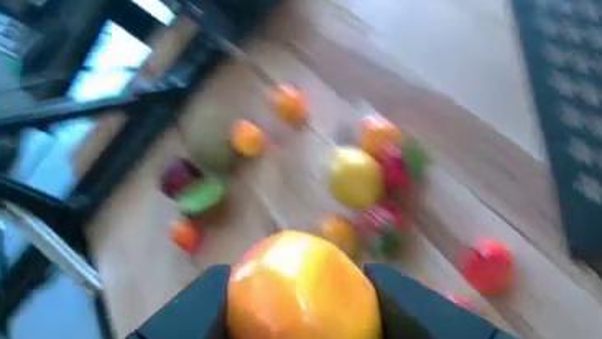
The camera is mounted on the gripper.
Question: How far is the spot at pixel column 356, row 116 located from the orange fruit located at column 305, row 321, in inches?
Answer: Looks like 16.0 inches.

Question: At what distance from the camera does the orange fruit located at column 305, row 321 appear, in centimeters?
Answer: 8.2 centimeters.

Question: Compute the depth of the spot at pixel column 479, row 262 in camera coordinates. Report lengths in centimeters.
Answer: Roughly 33.5 centimeters.

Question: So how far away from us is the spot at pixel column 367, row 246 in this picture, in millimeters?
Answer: It's roughly 406 millimeters from the lens.

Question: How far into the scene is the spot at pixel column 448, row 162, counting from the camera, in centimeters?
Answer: I'd say 40.3 centimeters.

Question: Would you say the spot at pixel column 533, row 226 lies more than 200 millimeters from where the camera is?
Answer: Yes

